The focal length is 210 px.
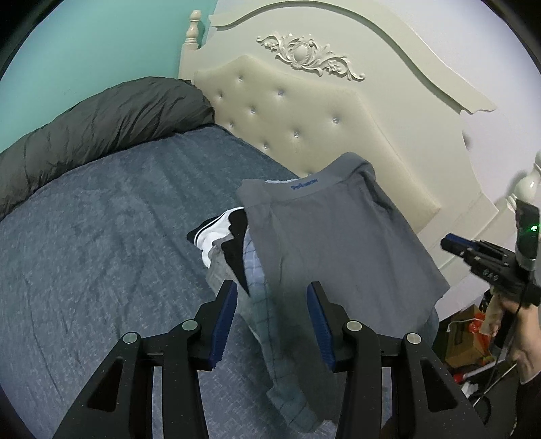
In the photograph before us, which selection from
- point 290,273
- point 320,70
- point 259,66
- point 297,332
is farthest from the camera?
point 259,66

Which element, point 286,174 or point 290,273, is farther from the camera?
point 286,174

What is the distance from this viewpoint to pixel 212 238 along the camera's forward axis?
374 millimetres

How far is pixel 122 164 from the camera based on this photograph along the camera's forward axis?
51.1 cm

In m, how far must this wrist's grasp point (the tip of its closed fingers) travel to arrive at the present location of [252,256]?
0.043

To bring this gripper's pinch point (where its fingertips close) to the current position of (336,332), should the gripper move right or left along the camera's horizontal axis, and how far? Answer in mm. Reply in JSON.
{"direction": "right", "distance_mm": 27}

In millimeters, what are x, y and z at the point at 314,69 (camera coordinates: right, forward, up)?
(116, 413, 411)

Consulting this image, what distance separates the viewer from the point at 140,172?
0.516m

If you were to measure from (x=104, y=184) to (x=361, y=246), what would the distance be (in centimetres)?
65.0

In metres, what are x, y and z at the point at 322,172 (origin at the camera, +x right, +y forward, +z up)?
(0.066, 0.249, 0.068)

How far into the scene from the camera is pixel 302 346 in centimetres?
12.0

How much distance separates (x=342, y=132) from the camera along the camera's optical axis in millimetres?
453

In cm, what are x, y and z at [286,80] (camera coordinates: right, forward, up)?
(4.6, 47.3, 41.1)

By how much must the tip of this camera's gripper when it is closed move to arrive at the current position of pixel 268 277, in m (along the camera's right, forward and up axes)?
(-0.001, 0.024, -0.004)

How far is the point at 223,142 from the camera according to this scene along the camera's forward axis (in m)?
0.668

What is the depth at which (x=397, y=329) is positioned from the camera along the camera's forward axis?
0.448ft

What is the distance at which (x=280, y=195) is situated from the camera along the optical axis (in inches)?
8.35

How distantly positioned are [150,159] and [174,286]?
1.425 feet

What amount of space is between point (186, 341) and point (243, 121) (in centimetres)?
72.1

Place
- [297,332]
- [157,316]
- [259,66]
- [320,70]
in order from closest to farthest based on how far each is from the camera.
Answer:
[297,332], [157,316], [320,70], [259,66]

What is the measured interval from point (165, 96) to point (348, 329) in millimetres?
811

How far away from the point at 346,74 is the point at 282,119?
0.772 ft

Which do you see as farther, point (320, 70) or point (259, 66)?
point (259, 66)

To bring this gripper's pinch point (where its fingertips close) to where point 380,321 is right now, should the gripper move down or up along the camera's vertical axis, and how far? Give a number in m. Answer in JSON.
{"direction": "down", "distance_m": 0.044}

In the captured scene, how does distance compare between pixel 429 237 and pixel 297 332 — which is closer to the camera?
pixel 297 332

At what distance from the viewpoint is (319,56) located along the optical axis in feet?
1.250

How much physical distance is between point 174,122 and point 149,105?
0.118 m
